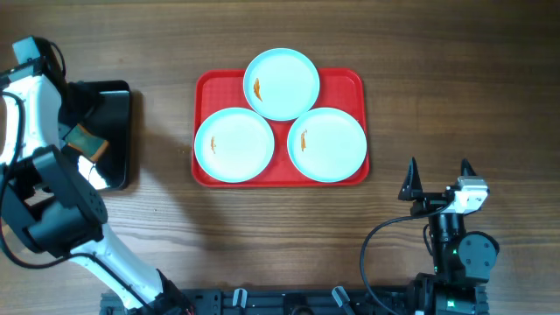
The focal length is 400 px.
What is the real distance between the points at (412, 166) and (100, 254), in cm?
53.1
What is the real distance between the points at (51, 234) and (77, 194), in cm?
6.1
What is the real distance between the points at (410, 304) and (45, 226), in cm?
60.6
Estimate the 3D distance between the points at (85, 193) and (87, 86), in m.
0.408
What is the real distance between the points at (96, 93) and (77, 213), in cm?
40.3
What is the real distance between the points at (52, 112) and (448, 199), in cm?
64.1
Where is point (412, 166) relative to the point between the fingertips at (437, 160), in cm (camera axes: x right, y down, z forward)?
-5.4, 1.1, -2.1
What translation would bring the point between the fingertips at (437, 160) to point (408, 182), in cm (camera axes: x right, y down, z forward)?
-5.7, 4.0, -0.5
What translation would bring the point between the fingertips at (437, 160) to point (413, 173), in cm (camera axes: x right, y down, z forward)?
-5.7, 2.3, -3.5
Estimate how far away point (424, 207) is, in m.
0.682
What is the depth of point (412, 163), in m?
0.728
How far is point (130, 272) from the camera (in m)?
0.606
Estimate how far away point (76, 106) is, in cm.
74.5
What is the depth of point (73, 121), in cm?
77.3
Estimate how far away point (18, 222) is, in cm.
47.6
